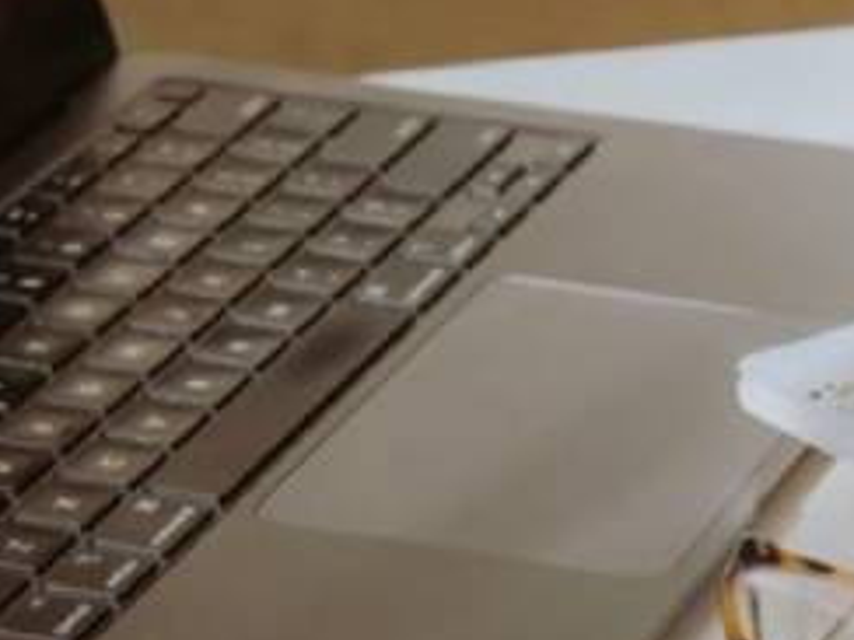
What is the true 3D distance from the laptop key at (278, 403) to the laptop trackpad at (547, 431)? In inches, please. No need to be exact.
2 in

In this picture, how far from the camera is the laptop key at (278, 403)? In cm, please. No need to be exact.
84 cm

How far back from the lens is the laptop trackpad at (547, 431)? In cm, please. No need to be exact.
84 cm

